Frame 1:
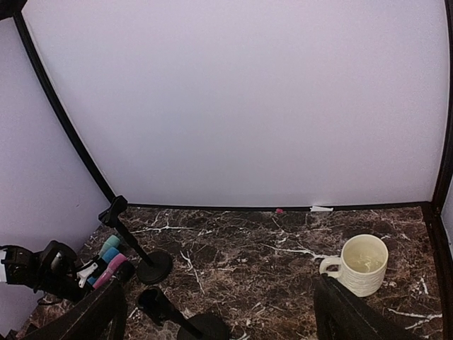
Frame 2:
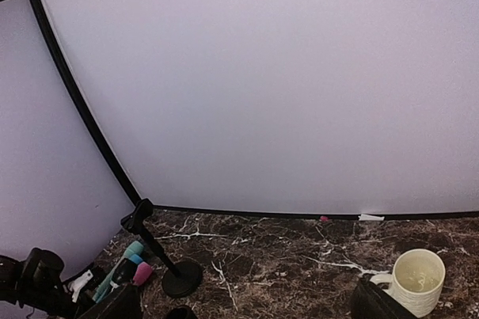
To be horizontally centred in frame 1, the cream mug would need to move left.
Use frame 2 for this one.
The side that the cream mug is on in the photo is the right.
